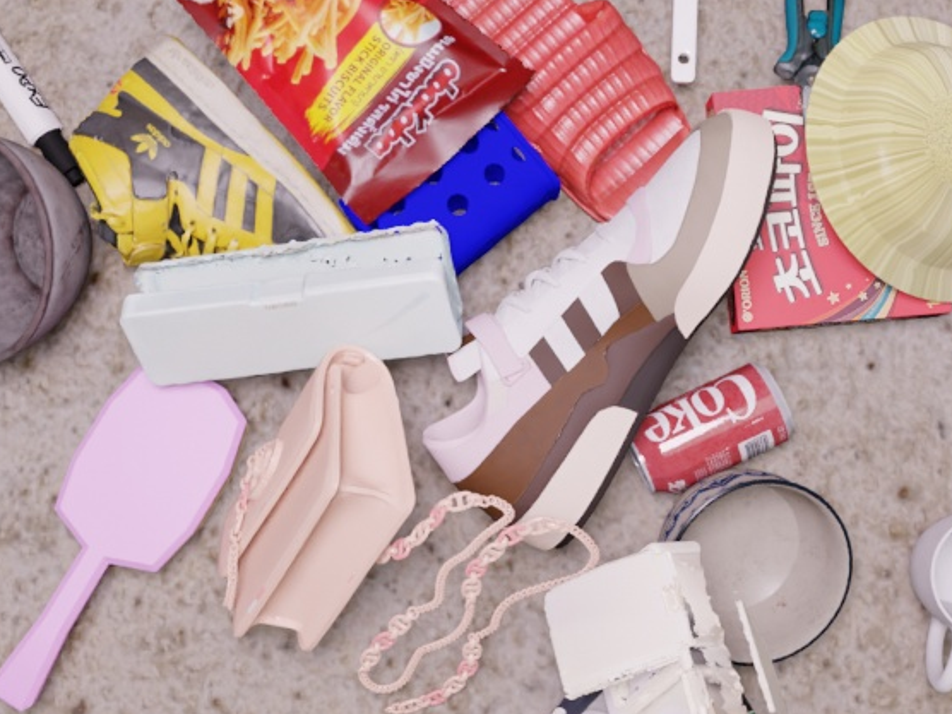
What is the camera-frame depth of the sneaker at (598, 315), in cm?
94.7
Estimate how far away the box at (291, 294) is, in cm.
93.6
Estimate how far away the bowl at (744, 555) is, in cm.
95.1
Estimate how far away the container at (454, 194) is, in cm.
99.1
